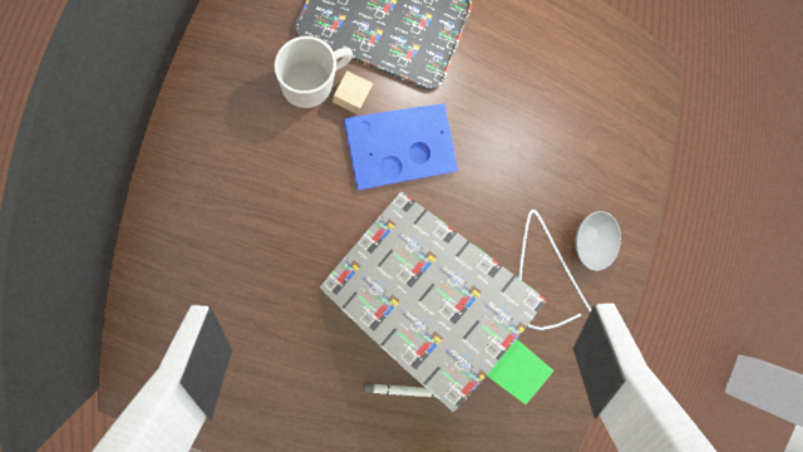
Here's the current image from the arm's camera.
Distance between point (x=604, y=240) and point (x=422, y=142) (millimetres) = 354 millimeters
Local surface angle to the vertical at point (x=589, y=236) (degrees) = 90°
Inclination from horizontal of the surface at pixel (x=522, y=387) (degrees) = 0°
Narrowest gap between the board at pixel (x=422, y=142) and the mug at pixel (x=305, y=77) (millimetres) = 39 millimeters
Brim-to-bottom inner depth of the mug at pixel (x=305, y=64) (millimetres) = 79 millimeters
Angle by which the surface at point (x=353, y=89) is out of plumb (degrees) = 90°
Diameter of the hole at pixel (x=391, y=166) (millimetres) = 31 millimeters
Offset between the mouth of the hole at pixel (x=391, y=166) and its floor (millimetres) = 7 millimeters
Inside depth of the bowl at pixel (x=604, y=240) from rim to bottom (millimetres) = 30 millimeters
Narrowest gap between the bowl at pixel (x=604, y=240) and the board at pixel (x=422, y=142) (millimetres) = 216 millimeters
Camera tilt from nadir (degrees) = 13°
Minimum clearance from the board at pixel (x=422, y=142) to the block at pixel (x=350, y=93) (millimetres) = 6 millimeters
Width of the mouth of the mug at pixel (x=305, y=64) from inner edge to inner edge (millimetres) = 68 millimeters
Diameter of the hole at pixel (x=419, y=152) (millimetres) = 31 millimeters
